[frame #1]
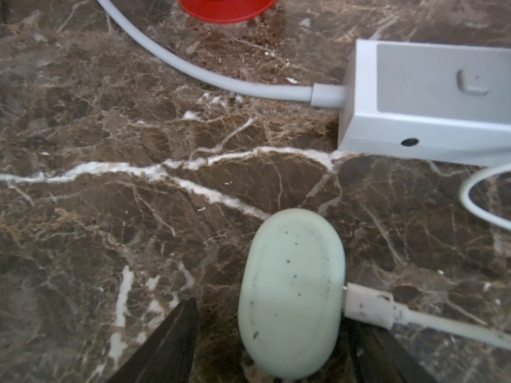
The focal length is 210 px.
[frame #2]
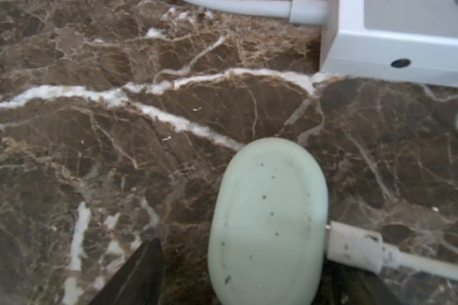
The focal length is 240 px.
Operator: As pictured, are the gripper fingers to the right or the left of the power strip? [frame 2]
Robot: Left
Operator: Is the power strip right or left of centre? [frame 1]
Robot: Right
